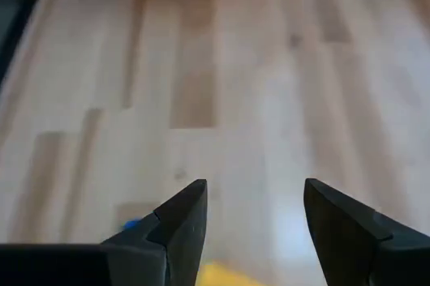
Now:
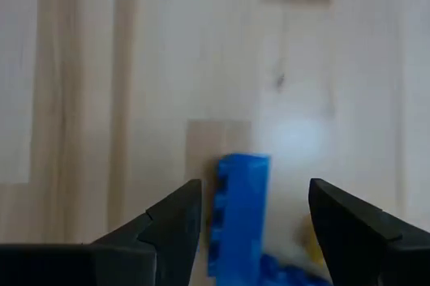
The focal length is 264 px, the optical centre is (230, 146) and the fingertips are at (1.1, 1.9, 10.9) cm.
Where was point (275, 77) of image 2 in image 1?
[177, 173]
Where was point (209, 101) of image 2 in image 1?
[133, 189]
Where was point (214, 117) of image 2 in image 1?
[136, 199]
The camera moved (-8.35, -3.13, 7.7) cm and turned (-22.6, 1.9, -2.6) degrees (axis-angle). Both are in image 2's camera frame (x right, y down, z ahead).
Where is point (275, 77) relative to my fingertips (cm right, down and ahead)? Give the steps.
Match in image 1: (177, 173)
Lens distortion: small
Without the rotation = (177, 173) rotated by (22.6, -1.9, 2.6) degrees = (167, 63)
Shift in x = 167 - 275 = -108 px
Pixels from centre = 167 - 230 = -63 px
Depth = (focal length × move right - pixels from centre × move ahead) / shift = (264 × (-8.35) - (-63) × 7.7) / (-108) = (-2204.4 - (-485.1)) / (-108) = -1719.3 / (-108) = 15.9 cm
Right of the camera = (x - centre x) × depth / focal length = (275 - 230) × 15.9 / 264 = 2.7 cm
Down from the camera = (y - centre y) × depth / focal length = (77 - 146) × 15.9 / 264 = -4.2 cm
From the fingertips = (right, down, depth) - fingertips = (2.7, -4.2, 15.9) - (1.1, 1.9, 10.9) = (1.6, -6.1, 5.0) cm
Is that point where the fingertips would close? no
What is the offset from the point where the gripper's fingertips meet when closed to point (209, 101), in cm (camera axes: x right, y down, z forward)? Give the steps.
Match in image 1: (133, 189)
Lens distortion: small
Without the rotation = (133, 189) rotated by (22.6, -1.9, 2.6) degrees = (122, 78)
Shift in x = 122 - 209 = -87 px
Pixels from centre = 122 - 230 = -108 px
Depth = (focal length × move right - pixels from centre × move ahead) / shift = (264 × (-8.35) - (-108) × 7.7) / (-87) = (-2204.4 - (-831.6)) / (-87) = -1372.8 / (-87) = 15.8 cm
Right of the camera = (x - centre x) × depth / focal length = (209 - 230) × 15.8 / 264 = -1.3 cm
Down from the camera = (y - centre y) × depth / focal length = (101 - 146) × 15.8 / 264 = -2.7 cm
From the fingertips = (right, down, depth) - fingertips = (-1.3, -2.7, 15.8) - (1.1, 1.9, 10.9) = (-2.4, -4.6, 4.9) cm
Is that point where the fingertips would close? no
